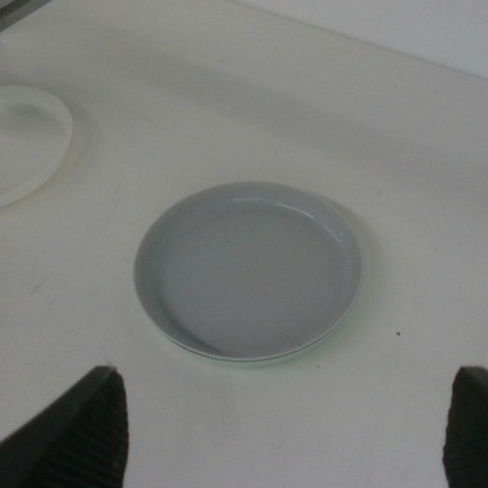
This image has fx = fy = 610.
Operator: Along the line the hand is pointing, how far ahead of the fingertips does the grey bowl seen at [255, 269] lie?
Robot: 14.8 in.
